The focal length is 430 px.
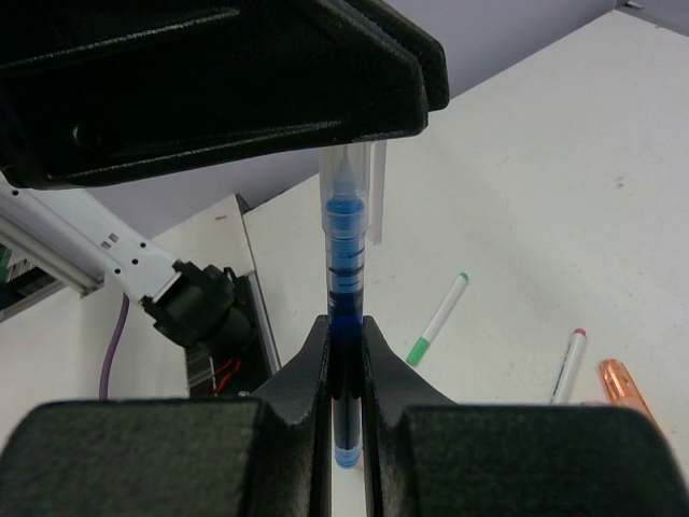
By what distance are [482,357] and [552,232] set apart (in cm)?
17.3

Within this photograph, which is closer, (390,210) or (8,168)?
(8,168)

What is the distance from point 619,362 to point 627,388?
25mm

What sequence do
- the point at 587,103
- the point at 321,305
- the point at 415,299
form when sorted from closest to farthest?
the point at 415,299 → the point at 321,305 → the point at 587,103

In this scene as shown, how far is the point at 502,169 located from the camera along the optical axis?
56.7 centimetres

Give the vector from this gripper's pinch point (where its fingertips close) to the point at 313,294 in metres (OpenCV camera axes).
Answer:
(-0.050, 0.021, 0.408)

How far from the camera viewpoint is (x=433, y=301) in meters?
0.490

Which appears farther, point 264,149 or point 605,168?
point 605,168

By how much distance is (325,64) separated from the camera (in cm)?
6.9

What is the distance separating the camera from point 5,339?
2.417ft

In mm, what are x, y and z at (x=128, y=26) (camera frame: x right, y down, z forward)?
(-39, -41, 72)

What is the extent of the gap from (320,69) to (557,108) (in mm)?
635

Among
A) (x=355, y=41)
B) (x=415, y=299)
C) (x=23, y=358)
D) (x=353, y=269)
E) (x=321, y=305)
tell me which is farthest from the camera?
(x=23, y=358)

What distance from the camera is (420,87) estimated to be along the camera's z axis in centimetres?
6.8

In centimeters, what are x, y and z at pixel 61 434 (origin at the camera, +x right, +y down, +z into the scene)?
(-2.3, 1.3, 3.3)

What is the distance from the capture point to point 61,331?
695mm

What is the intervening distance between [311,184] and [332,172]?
61.2cm

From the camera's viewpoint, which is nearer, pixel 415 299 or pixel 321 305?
pixel 415 299

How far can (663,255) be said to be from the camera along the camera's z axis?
42.6cm

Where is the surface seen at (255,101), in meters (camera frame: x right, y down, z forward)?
(-0.017, -0.029, 0.074)

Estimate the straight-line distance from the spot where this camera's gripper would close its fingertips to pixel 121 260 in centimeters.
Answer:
34.5

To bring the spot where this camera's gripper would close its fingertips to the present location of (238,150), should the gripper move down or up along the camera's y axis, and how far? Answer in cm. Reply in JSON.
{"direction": "up", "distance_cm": 3.9}

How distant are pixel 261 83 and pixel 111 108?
1.27 inches

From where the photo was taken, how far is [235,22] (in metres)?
0.068

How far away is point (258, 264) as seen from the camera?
2.061 feet

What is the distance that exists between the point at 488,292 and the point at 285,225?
1.075 ft

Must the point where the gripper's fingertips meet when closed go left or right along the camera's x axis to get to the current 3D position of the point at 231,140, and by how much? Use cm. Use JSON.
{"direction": "left", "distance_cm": 2.1}
